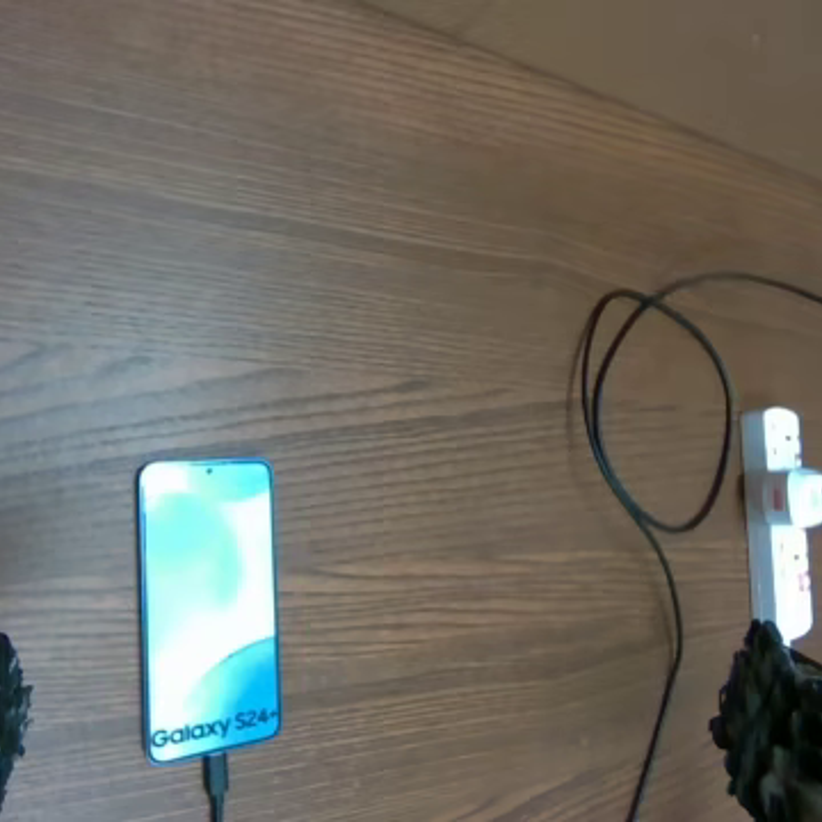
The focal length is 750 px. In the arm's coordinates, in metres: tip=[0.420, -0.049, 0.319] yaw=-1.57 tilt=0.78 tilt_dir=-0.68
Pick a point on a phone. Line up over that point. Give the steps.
Phone: at (208, 546)
Spot straight below the gripper: (34, 543)
Gap right in the picture ≈ 0.088 m
Gap up in the picture ≈ -0.003 m
Picture right, in the arm's axes = (cos(yaw), sin(yaw)) = (cos(-1.57), sin(-1.57)) = (0.001, -1.000)
Picture up, in the arm's axes = (-sin(yaw), cos(yaw)) = (1.000, 0.001)
Move = gap right * picture right + gap up * picture up = 0.088 * (0.001, -1.000) + (-0.003) * (1.000, 0.001) = (-0.003, -0.088) m
New position = tip + move = (0.420, -0.049) + (-0.003, -0.088) = (0.417, -0.137) m
Length of the move = sqrt((-0.003)^2 + (-0.088)^2) = 0.088 m
Already lined up (within 0.02 m)? 0.088 >= 0.02, so no
